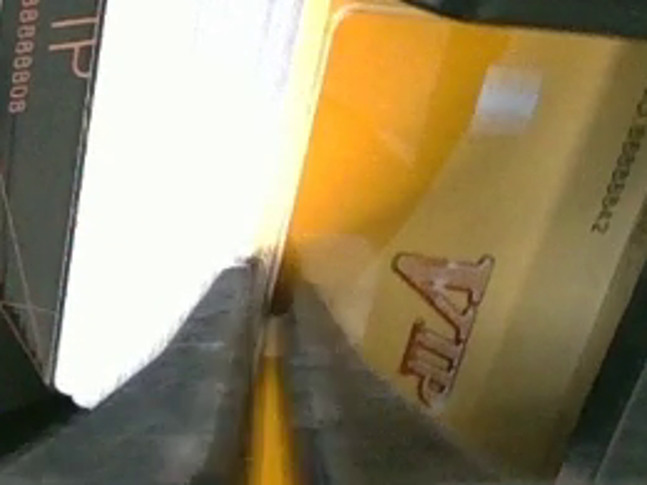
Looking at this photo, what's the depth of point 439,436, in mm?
91 mm

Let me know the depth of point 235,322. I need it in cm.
12.1 cm

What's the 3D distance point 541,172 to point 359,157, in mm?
21 mm

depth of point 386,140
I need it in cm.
11.6 cm

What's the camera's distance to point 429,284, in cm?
12.6 cm

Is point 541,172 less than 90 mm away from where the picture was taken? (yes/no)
no

